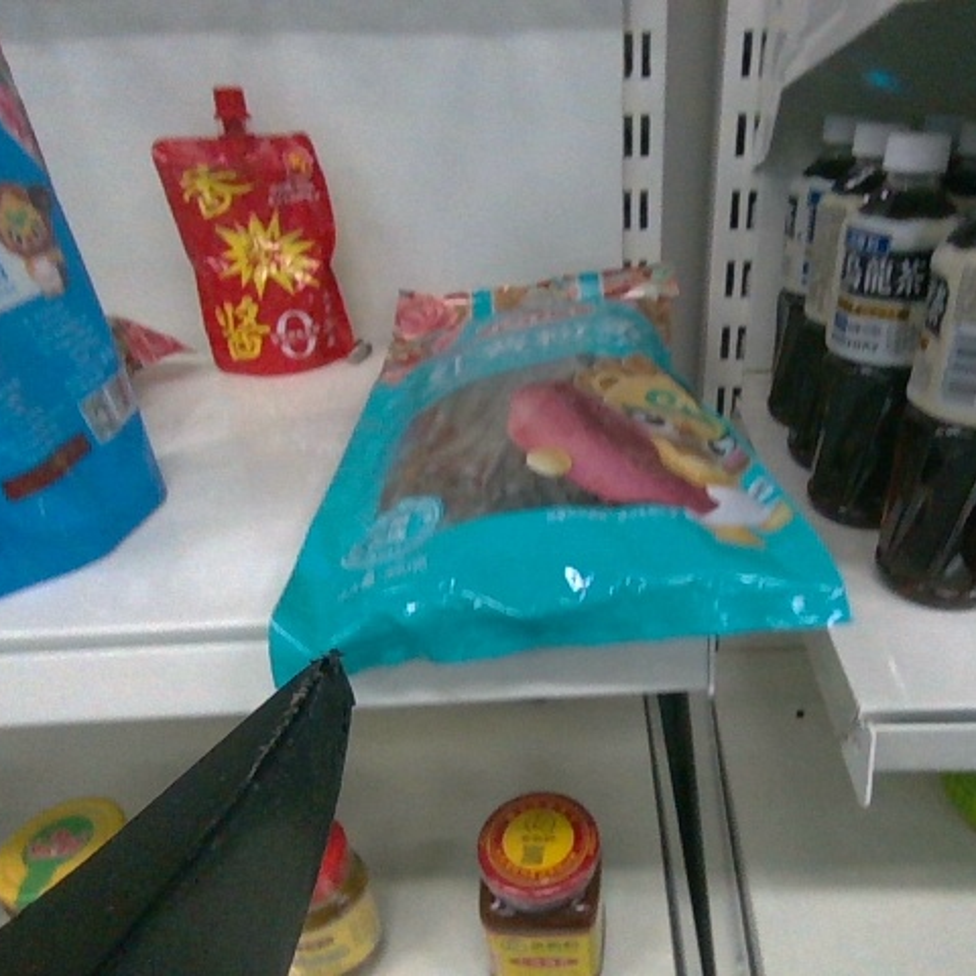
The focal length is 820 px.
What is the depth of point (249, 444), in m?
0.47
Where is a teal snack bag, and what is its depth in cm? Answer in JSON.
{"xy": [547, 491], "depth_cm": 32.0}
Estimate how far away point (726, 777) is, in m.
0.64
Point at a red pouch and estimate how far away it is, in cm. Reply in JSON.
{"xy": [259, 226], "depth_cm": 52.0}
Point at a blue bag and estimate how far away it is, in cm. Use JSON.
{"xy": [19, 348], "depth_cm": 32.8}
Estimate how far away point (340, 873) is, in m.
0.47
